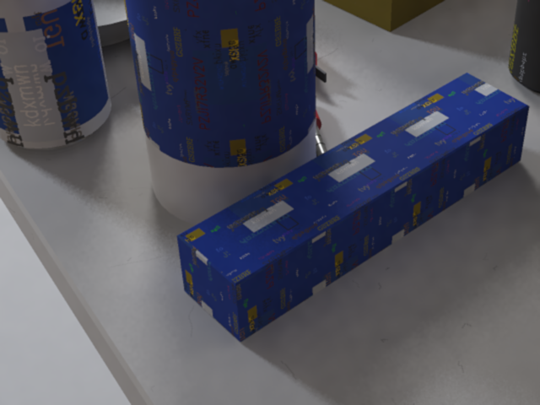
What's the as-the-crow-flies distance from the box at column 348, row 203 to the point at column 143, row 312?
0.107 metres
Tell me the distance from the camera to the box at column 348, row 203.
0.451 metres
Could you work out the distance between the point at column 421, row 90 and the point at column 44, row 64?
0.218 metres
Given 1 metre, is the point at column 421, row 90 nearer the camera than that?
yes
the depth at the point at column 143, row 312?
0.455 metres
